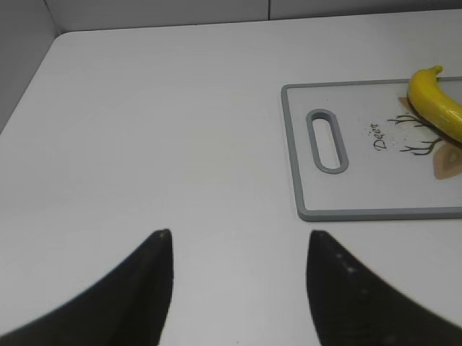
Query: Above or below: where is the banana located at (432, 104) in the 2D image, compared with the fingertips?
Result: above
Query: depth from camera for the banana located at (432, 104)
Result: 44.2 centimeters
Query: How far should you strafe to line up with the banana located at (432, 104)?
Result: right 24.2 centimeters
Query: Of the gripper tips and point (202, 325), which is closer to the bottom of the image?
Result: point (202, 325)
